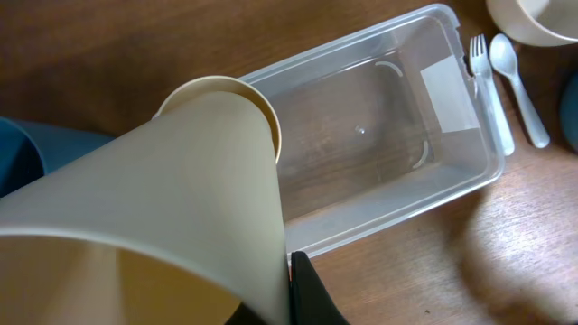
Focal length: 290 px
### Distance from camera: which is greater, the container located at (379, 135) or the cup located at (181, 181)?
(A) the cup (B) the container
B

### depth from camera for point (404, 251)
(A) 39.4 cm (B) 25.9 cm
A

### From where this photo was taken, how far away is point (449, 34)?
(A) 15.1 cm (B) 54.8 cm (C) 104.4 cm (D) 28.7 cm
D

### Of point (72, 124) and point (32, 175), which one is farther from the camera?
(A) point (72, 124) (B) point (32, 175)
A

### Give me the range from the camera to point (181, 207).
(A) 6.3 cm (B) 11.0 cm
A

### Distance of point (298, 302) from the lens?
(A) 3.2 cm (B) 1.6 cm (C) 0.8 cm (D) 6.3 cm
D

